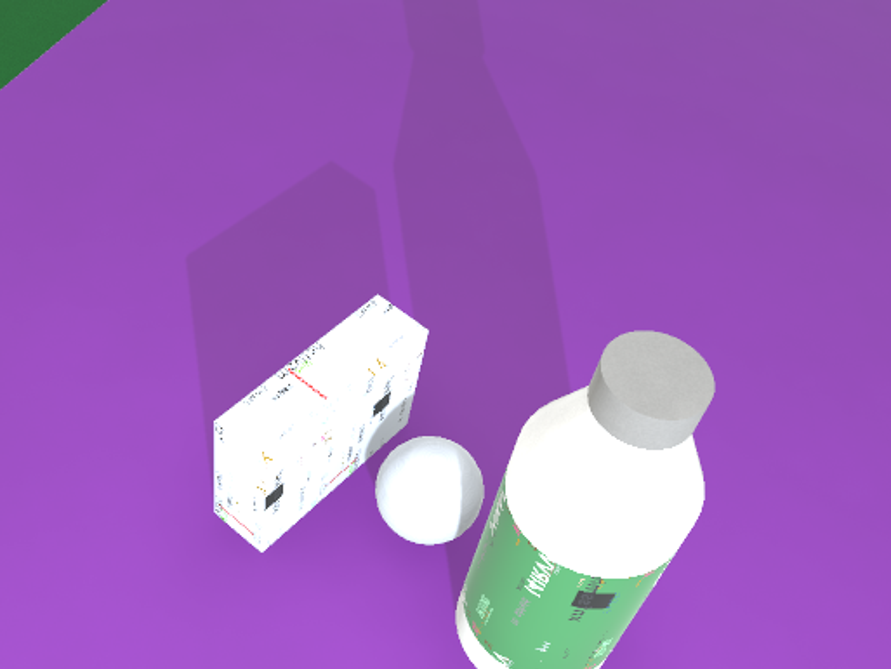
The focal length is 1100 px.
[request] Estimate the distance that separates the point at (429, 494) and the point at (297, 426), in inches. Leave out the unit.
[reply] 2.1
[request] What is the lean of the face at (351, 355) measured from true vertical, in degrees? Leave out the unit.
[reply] 90
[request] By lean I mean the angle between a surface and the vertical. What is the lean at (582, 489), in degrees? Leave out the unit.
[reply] 28
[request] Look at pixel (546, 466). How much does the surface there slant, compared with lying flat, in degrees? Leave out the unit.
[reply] 62
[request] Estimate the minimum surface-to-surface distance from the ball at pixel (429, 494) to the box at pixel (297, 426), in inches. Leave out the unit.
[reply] 0.5
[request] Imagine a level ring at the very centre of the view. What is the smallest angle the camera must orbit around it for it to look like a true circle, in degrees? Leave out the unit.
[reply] 43
